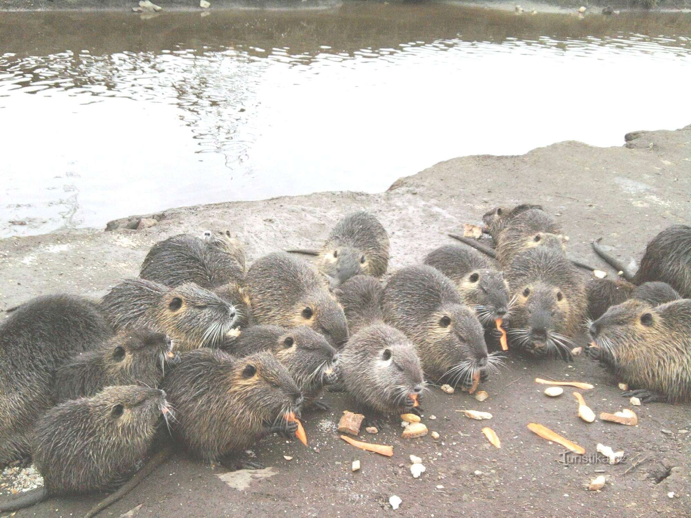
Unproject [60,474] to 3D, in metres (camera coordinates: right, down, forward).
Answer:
(-1.29, 0.98, 2.79)

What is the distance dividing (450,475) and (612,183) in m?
5.40

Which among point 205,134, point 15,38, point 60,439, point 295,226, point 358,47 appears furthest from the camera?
point 358,47

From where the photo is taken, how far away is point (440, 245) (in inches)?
238

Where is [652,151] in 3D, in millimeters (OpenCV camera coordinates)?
(4236, -1490, 8484)

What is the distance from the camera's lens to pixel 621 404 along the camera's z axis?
375 centimetres

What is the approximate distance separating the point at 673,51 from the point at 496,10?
20.4 ft

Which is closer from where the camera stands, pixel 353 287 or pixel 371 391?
pixel 371 391

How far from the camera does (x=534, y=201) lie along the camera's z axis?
6.93 meters

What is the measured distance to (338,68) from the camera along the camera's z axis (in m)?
12.9

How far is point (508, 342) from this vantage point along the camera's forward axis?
14.3ft

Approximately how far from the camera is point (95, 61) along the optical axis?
11.4m

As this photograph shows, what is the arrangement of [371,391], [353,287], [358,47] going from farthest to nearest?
[358,47] > [353,287] > [371,391]

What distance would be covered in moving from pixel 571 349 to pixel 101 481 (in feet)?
10.4

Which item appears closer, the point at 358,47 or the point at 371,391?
the point at 371,391

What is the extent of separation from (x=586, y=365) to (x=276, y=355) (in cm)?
220

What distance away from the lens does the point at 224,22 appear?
1530cm

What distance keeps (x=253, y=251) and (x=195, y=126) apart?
4.15 meters

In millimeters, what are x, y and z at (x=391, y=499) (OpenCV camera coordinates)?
(212, 1113, 2848)

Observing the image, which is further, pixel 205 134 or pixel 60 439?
pixel 205 134

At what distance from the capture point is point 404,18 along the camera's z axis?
18516 millimetres

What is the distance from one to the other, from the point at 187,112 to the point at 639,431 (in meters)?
8.01

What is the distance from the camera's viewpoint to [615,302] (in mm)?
4648
